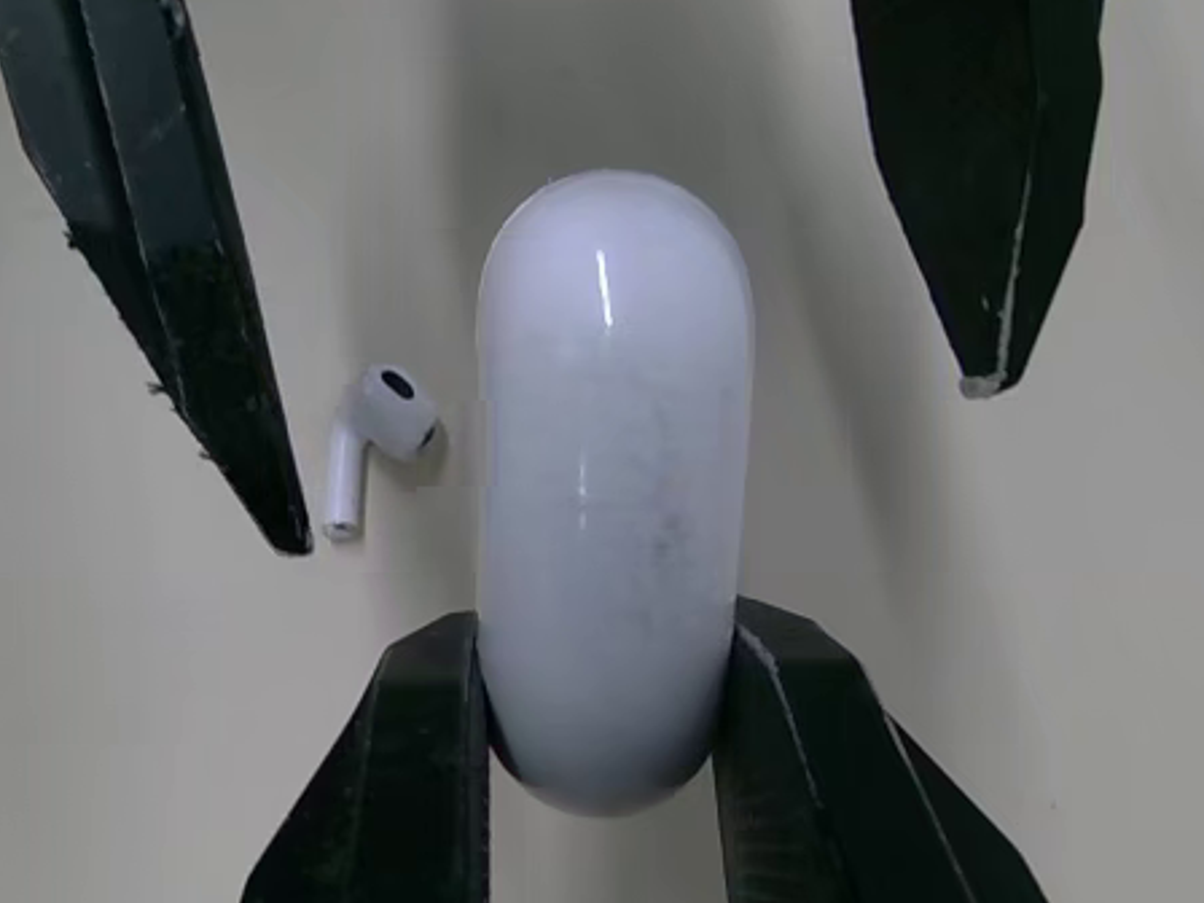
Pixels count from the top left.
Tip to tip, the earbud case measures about 5.0 centimeters.
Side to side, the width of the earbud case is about 2.0 centimeters.
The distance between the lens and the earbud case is 7.6 centimeters.
